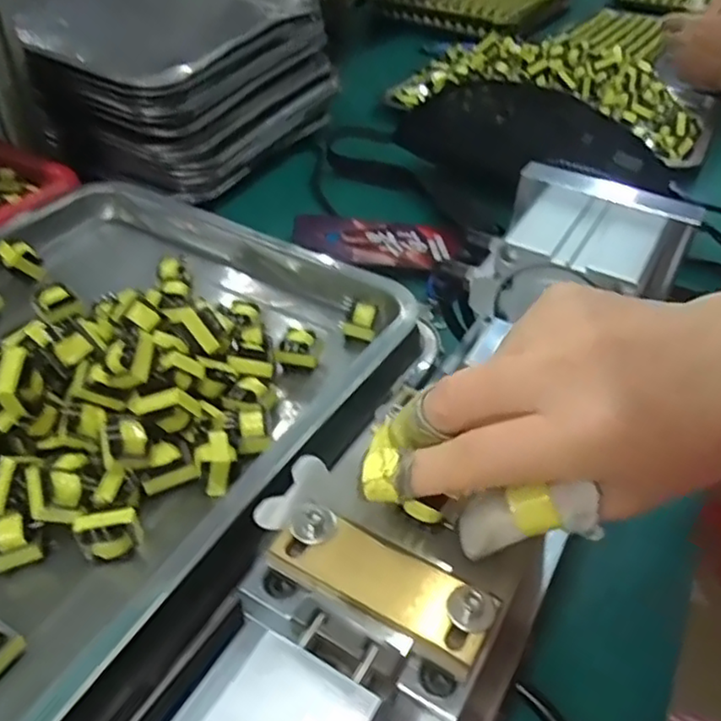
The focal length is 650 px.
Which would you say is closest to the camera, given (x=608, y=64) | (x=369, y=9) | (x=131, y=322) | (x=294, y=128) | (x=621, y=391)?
(x=621, y=391)

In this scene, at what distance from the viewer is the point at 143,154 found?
57.7 centimetres

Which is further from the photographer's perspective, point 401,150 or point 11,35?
point 401,150

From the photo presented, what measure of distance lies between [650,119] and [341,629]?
0.729m

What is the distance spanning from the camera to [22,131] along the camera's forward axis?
56.9cm

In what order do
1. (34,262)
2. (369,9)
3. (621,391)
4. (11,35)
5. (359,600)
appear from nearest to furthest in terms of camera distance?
1. (621,391)
2. (359,600)
3. (34,262)
4. (11,35)
5. (369,9)

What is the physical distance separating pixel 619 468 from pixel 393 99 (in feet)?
2.453

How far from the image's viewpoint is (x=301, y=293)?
447mm

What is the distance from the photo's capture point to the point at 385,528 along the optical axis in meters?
0.244

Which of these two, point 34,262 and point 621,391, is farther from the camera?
point 34,262

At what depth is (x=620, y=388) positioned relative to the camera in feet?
0.582

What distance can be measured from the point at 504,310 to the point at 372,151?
1.128 ft

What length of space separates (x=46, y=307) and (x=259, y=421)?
172 millimetres

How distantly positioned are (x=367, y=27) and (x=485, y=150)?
598 millimetres

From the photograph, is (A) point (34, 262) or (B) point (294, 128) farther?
(B) point (294, 128)

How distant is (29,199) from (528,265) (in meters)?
0.410

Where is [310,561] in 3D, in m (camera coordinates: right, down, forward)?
(-0.017, 0.068, 0.222)

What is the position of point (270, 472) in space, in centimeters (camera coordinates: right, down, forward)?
(-4.3, 5.4, 31.3)

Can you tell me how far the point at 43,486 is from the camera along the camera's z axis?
27.9 cm

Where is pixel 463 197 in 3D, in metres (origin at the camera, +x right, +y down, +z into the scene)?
(0.102, -0.161, 0.647)

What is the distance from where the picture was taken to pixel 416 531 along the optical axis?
0.237 meters

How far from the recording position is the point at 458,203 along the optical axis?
64.6 cm

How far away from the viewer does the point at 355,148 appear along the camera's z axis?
658mm
